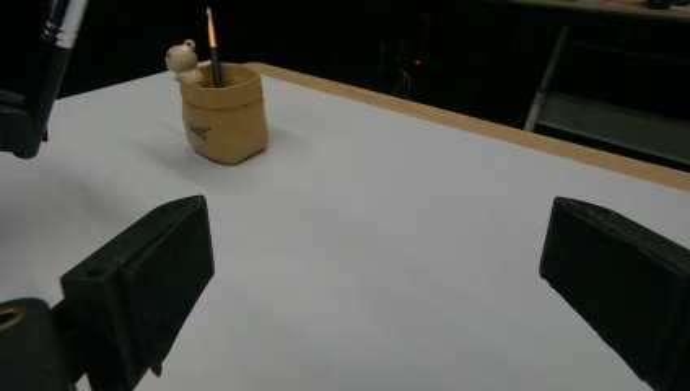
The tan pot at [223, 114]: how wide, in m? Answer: Around 0.076 m across.
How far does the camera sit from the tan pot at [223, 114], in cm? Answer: Close to 31.5 cm.
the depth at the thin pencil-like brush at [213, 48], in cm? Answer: It's 34.6 cm away.
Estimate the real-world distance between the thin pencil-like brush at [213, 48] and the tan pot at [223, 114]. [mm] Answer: They're about 82 mm apart.
